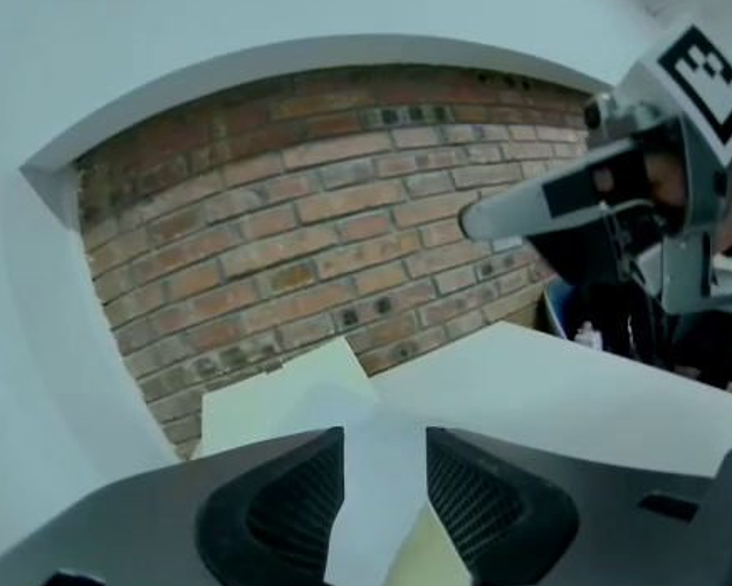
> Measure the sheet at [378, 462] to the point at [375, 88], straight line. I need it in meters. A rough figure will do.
0.73 meters.
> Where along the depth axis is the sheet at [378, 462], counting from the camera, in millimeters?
305 millimeters.
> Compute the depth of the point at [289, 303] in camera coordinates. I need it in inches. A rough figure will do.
20 inches.
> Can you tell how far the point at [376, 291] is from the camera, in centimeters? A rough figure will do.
54 centimeters.
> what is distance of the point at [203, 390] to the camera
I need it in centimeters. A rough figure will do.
47 centimeters.
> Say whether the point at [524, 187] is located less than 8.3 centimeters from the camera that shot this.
No.
